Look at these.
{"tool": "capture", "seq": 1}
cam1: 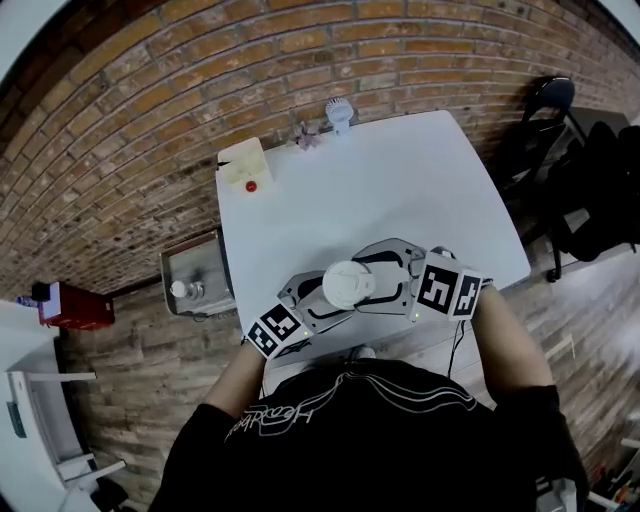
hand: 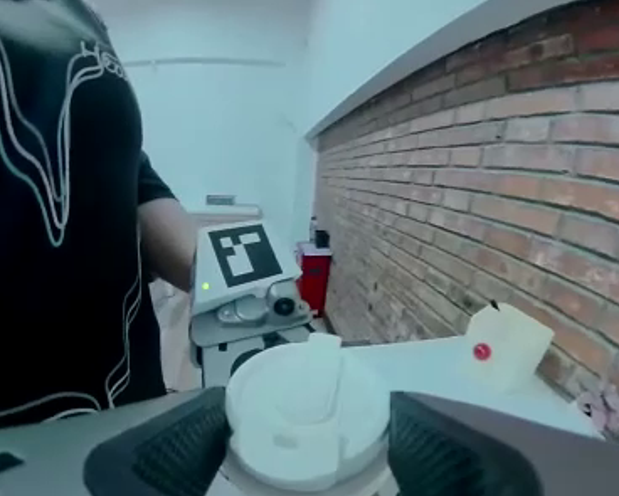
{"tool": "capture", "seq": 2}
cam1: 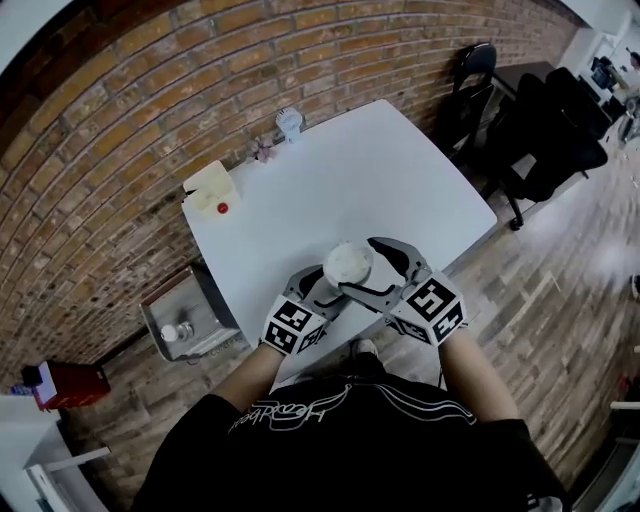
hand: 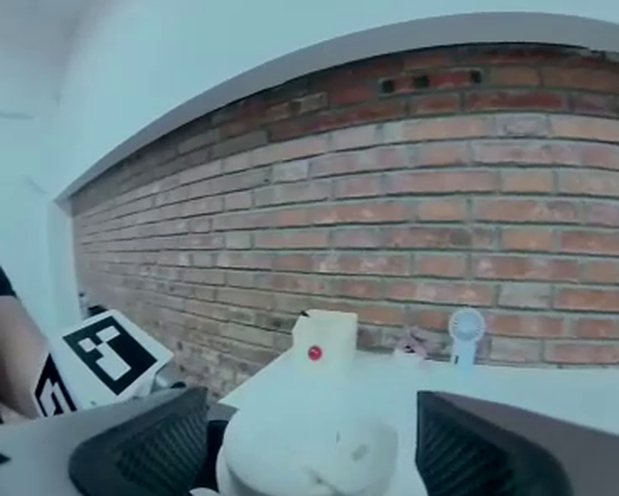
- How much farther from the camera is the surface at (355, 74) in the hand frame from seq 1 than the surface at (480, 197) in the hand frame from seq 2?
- 50 cm.
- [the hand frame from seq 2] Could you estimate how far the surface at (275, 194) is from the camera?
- Approx. 67 cm.
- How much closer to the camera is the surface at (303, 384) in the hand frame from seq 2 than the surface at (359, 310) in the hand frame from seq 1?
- 80 cm.
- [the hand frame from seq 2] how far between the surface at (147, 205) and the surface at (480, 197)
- Approx. 116 cm.
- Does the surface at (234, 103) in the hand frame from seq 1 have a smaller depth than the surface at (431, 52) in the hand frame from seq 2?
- No.
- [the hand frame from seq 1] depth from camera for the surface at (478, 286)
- Approx. 53 cm.
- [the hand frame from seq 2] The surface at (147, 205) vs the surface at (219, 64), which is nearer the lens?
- The surface at (219, 64).
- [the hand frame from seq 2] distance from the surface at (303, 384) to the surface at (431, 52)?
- Approx. 75 cm.
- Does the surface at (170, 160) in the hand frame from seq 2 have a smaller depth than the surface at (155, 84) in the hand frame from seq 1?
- Yes.
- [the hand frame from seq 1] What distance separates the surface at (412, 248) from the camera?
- Approx. 81 cm.
